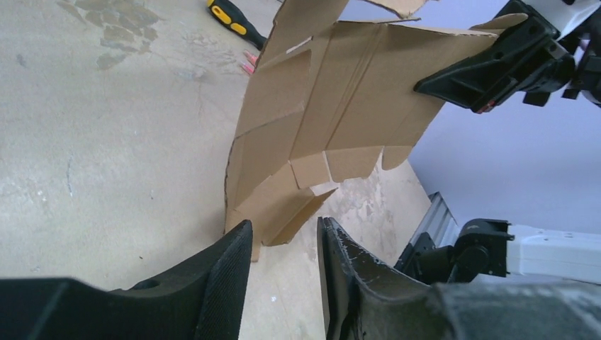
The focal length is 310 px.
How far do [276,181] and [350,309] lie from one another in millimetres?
285

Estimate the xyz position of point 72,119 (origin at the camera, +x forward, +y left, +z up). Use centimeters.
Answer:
(23.9, 18.5, 4.2)

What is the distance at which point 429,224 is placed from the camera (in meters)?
0.648

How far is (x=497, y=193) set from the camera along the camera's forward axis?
0.690 metres

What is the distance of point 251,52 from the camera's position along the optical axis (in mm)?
452

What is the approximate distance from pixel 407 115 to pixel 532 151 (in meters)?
0.446

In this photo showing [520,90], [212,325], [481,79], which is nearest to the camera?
[212,325]

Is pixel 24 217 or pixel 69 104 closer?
pixel 24 217

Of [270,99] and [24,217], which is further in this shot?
[24,217]

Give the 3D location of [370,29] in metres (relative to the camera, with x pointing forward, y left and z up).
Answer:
(0.232, -0.050, 0.110)

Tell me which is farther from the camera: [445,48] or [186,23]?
[186,23]

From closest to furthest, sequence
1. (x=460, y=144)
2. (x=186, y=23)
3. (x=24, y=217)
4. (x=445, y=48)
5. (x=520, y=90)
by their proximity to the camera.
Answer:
(x=24, y=217) < (x=445, y=48) < (x=520, y=90) < (x=186, y=23) < (x=460, y=144)

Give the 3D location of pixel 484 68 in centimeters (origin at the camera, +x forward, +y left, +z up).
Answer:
(31.4, -18.6, 10.8)

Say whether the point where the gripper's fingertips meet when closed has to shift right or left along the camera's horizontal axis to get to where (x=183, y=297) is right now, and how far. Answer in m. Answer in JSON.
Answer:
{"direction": "left", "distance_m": 0.017}

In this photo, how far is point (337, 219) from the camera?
1.418 feet

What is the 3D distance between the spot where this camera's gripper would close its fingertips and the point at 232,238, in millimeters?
38

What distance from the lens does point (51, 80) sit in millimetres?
240

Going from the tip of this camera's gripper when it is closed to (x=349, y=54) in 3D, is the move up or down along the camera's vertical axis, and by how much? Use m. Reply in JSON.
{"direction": "up", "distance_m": 0.121}

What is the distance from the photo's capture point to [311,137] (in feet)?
1.116

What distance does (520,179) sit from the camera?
656mm

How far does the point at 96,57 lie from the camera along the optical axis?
27.5 centimetres

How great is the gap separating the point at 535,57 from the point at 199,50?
371mm

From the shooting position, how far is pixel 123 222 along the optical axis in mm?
235

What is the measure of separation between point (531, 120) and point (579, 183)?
154 mm

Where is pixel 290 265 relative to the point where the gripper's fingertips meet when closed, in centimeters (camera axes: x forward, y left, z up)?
(18.8, 0.8, -7.8)

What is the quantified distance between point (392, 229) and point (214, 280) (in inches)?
19.34

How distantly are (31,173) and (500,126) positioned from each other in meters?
0.759
